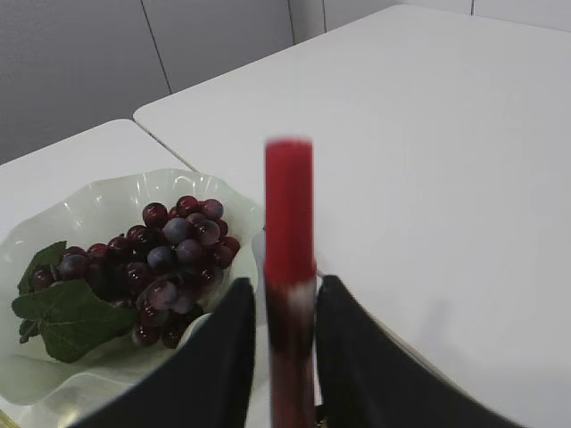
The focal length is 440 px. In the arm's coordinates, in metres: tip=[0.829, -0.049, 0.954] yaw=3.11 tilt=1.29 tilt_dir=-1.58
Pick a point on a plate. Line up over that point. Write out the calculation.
Plate: pixel (108, 375)
Where the gripper would land: (283, 289)
Gap right in the image ≈ -0.110 m
Gap up in the image ≈ 0.054 m (as if seen from straight overhead; perspective puts the point's pixel below the landing spot)
Image right, in the arm's axes = (cos(yaw), sin(yaw)) = (cos(3.11), sin(3.11)) = (-1.000, 0.032)
Image up, in the arm's axes = (-sin(yaw), cos(yaw)) = (-0.032, -1.000)
Move = gap right * image right + gap up * image up = -0.110 * (-1.000, 0.032) + 0.054 * (-0.032, -1.000) = (0.108, -0.058) m
New position = tip + move = (0.829, -0.049) + (0.108, -0.058) = (0.937, -0.107) m
Distance to move = sqrt(0.108^2 + (-0.058)^2) = 0.123 m
Lined up before the move (within 0.02 m)? 0.123 >= 0.02, so no
